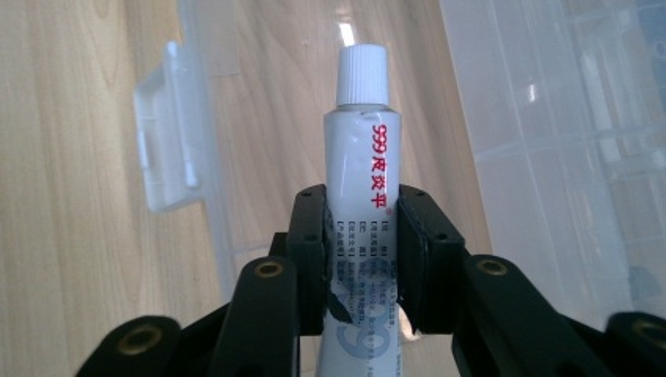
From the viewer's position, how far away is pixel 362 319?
9.2cm

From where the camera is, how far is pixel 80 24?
0.741 feet

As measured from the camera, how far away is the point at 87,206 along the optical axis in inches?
8.43

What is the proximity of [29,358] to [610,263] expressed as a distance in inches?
16.84

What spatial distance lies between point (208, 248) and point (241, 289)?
0.578 ft

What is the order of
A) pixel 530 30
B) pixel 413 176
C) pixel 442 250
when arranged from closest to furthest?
pixel 442 250
pixel 413 176
pixel 530 30

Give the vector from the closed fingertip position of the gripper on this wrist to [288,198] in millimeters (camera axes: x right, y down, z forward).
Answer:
(-40, 1, 130)

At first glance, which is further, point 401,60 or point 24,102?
point 401,60

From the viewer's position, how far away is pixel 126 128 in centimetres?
22.4

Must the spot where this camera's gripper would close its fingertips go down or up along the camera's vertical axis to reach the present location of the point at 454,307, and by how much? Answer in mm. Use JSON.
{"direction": "down", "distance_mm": 20}

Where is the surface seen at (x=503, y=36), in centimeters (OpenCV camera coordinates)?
(14.8, -13.1, 29.4)

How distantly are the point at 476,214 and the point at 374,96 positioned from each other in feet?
0.687

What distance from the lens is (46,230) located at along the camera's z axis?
0.208 meters

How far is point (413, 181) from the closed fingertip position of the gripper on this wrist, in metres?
0.161

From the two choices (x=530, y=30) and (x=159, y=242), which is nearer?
(x=159, y=242)

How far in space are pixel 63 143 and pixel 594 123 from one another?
1.359 feet

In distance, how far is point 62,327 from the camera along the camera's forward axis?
0.668ft

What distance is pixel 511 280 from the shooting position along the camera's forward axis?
0.215ft

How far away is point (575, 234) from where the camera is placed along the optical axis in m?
0.287

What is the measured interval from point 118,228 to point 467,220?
24.9 cm

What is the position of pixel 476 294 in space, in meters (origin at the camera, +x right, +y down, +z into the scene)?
(0.027, 0.020, 0.063)

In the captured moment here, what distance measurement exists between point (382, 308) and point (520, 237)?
23.3 cm

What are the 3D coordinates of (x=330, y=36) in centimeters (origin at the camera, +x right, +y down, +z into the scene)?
(-0.1, -11.7, 26.2)

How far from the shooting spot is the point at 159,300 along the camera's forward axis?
0.711 ft

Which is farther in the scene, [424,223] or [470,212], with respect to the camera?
[470,212]

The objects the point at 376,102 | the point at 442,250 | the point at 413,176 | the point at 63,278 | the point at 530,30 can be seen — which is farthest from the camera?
the point at 530,30

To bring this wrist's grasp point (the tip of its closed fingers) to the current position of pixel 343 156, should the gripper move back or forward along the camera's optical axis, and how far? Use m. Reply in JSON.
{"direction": "back", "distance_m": 0.020}
